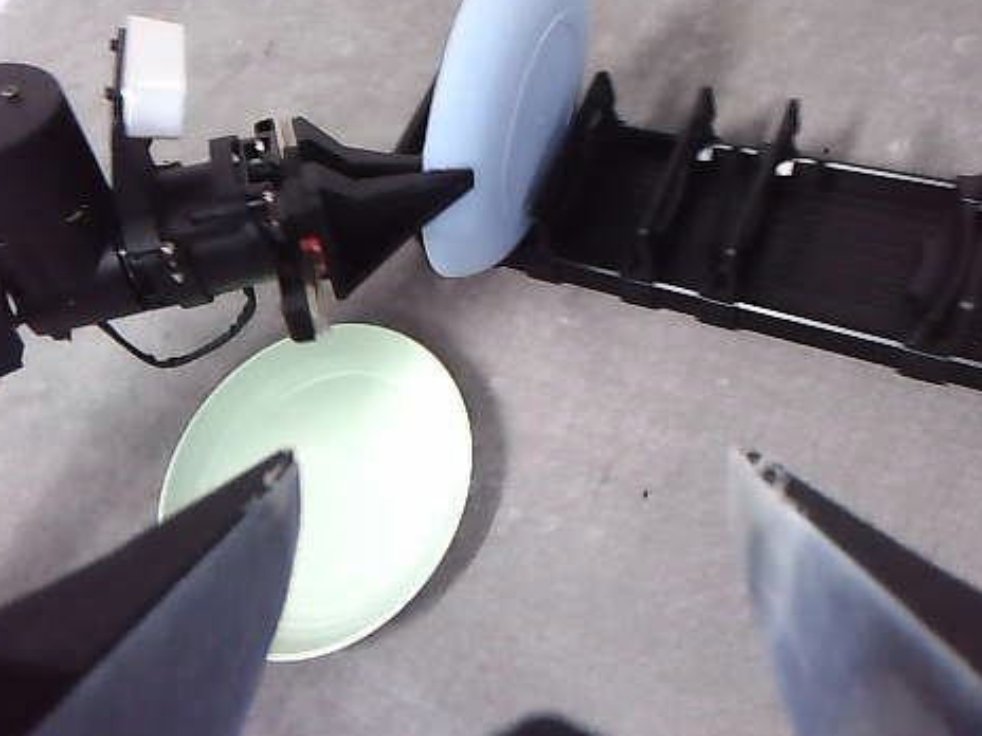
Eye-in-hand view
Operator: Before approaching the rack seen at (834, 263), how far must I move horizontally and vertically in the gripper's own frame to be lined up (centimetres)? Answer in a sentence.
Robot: You'd move 17.3 cm right and 11.0 cm down.
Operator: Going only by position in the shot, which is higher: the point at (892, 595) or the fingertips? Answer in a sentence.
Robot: The fingertips are higher in the shot.
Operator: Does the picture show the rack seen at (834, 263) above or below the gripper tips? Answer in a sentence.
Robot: In the picture, the rack seen at (834, 263) is above the gripper tips.
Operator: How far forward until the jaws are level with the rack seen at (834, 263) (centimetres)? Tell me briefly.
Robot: Approximately 39.8 cm.
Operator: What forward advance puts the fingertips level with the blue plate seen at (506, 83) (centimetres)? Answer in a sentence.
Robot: I'd say 36.2 cm.
